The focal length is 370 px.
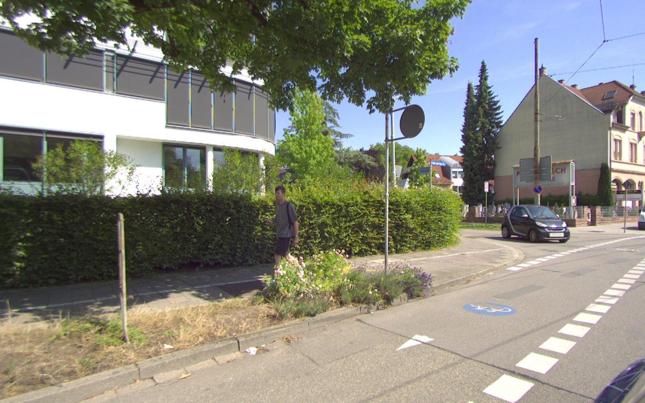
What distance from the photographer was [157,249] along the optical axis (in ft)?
24.8

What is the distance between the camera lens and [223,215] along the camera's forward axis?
8124 millimetres

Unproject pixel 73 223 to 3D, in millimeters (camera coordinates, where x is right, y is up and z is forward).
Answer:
(-4731, -399, 6971)

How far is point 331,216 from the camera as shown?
981 cm

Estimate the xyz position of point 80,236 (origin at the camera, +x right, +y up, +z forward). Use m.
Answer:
(-4.40, -0.62, 6.68)

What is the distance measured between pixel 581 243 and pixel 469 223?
12.6 meters

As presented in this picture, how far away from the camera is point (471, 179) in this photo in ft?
154

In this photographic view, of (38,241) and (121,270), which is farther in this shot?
(121,270)

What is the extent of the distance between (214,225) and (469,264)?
6306mm

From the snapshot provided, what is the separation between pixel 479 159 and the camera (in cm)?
4541

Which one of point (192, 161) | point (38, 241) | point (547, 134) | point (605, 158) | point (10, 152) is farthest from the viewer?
point (547, 134)

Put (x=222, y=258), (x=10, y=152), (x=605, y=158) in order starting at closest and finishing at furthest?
(x=222, y=258) → (x=10, y=152) → (x=605, y=158)

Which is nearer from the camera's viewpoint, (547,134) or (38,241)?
(38,241)

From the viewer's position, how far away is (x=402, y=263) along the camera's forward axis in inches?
362

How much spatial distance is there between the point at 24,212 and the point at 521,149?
47744 millimetres

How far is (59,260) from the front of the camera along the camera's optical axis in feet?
21.3

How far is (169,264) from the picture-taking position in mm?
7654

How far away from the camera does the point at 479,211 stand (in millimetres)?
31409

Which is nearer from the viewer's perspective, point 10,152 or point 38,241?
point 38,241

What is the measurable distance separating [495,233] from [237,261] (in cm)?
1520

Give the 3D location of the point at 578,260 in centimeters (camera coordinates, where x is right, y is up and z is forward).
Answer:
(696, -153, 991)

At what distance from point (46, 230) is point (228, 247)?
335cm

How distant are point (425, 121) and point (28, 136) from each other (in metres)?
16.4
